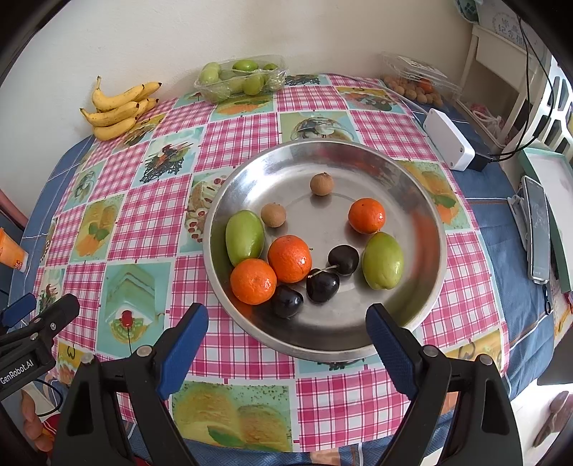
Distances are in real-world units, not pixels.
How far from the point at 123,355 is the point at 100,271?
12.4 centimetres

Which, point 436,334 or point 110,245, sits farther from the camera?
point 110,245

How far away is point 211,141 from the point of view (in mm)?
302

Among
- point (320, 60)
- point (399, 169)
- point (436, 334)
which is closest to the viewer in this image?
point (436, 334)

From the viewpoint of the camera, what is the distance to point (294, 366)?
0.550 ft

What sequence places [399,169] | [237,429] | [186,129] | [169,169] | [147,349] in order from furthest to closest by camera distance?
1. [186,129]
2. [169,169]
3. [399,169]
4. [237,429]
5. [147,349]

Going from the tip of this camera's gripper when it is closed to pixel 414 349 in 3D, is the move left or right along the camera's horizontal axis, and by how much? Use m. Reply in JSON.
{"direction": "right", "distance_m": 0.050}

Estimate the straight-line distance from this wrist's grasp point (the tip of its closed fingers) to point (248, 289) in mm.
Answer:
47

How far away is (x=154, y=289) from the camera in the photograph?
20.7 centimetres

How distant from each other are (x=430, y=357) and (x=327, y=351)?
0.092 meters

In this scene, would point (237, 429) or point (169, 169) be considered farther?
point (169, 169)

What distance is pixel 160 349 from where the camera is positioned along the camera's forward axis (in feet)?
0.229

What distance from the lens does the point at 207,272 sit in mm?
178

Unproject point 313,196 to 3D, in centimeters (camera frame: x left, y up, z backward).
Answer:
(-3.1, 5.6, -24.1)

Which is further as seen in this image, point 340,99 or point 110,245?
point 340,99

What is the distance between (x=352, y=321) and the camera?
18.0cm

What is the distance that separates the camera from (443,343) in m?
0.159

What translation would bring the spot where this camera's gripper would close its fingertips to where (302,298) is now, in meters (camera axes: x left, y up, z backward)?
(-0.013, -0.007, -0.052)

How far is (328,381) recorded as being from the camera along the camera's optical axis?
0.520 ft

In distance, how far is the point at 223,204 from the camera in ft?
0.697

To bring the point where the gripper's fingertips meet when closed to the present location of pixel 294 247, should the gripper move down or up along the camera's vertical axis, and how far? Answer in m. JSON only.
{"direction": "up", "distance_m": 0.036}

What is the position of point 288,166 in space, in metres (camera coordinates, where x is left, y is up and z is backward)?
(-0.003, 0.095, -0.248)

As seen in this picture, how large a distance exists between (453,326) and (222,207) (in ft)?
0.876

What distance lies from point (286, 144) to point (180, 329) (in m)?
0.222

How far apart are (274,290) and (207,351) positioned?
8.8 centimetres

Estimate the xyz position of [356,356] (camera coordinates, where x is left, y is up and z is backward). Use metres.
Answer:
(-0.051, -0.080, -0.140)

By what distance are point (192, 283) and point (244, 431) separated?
0.153m
